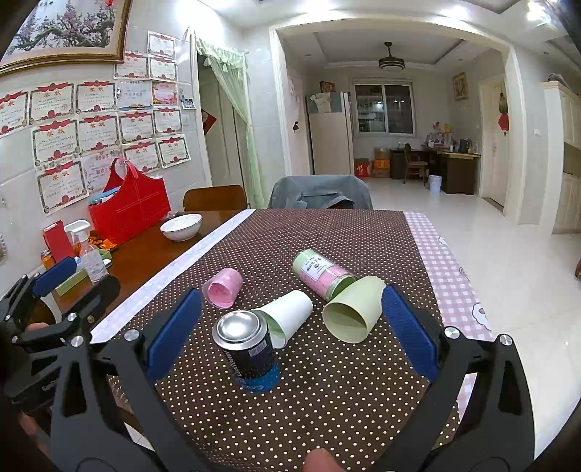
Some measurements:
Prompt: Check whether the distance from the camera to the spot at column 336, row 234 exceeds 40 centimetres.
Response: yes

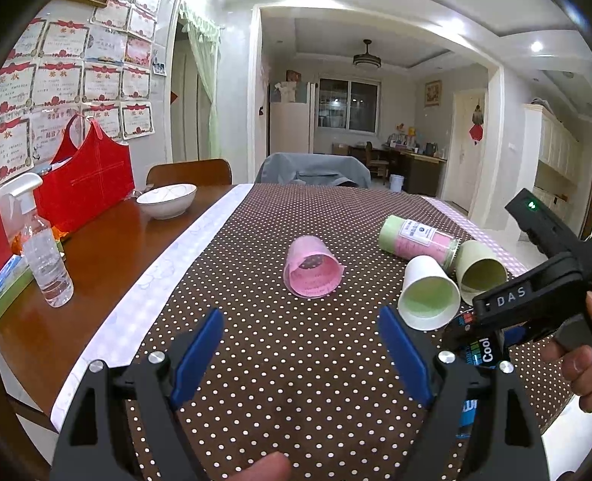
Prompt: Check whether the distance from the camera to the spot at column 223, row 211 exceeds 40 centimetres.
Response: yes

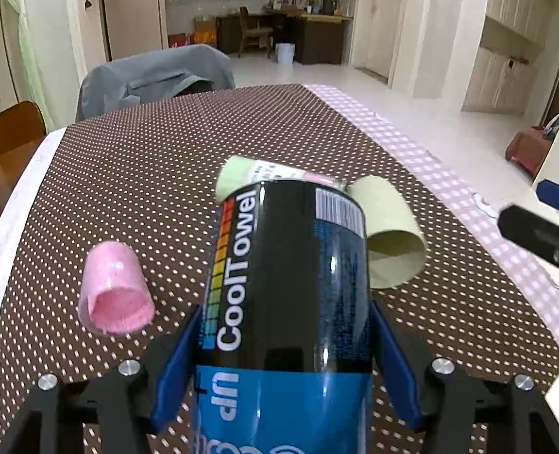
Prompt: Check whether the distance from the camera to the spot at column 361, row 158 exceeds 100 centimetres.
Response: no

